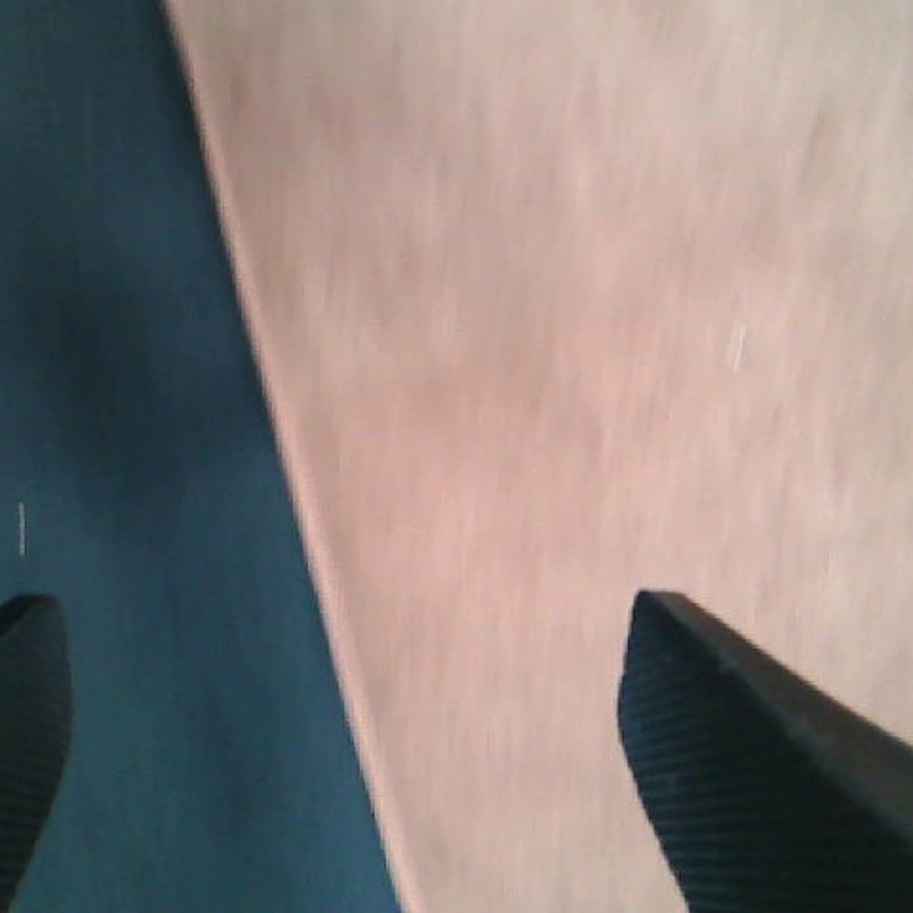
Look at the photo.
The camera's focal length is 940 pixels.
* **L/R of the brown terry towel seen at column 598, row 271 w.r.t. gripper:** right
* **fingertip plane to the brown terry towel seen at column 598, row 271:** 16.1 cm
